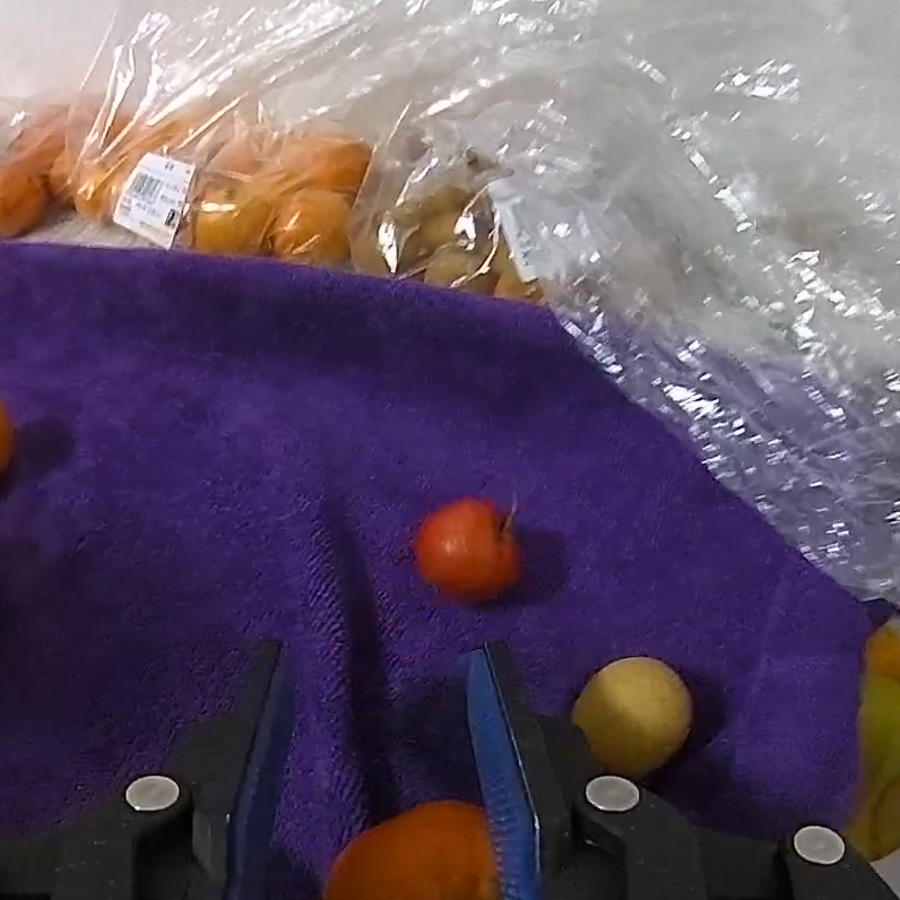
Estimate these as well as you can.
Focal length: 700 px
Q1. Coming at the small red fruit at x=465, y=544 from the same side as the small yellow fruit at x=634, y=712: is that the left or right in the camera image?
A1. right

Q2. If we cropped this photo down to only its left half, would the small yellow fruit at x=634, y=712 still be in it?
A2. no

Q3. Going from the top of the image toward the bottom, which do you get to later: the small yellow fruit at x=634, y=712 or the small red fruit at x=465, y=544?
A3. the small yellow fruit

